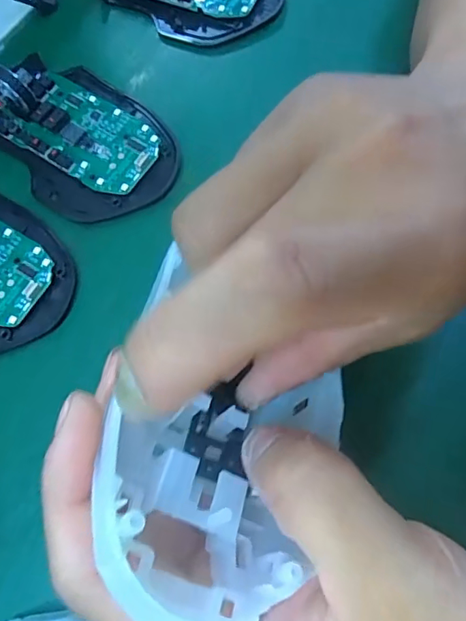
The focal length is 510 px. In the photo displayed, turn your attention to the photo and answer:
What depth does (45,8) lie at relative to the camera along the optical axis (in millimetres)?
307

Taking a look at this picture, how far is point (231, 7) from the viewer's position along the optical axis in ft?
0.950

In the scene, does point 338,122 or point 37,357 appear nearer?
point 338,122

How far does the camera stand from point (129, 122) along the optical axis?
0.889 feet

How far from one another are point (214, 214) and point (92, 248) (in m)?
0.158

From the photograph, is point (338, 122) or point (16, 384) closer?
point (338, 122)

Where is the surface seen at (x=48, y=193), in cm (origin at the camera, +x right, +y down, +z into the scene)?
(-9.7, -6.2, 27.1)

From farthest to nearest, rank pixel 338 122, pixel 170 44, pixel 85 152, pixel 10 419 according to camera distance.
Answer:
pixel 170 44
pixel 85 152
pixel 10 419
pixel 338 122

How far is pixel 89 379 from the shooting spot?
0.244 m

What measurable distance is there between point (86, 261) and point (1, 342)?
5.5 centimetres

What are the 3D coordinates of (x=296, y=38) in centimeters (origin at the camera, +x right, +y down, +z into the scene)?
(3.7, -16.0, 29.2)

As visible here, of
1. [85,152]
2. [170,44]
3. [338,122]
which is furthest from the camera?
[170,44]

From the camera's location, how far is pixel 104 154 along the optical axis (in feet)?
0.876

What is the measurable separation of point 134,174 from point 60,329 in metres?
0.086

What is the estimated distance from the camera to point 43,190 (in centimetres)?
27.2

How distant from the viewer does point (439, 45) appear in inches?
6.00

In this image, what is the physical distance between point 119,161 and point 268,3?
0.448ft

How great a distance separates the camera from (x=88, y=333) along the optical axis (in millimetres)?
249

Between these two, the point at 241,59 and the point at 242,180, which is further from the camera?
the point at 241,59

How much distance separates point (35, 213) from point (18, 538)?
0.154m

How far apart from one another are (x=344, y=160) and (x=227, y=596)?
0.321 feet

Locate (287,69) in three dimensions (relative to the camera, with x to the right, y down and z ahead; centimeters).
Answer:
(3.2, -14.2, 29.3)

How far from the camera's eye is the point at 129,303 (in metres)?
0.255
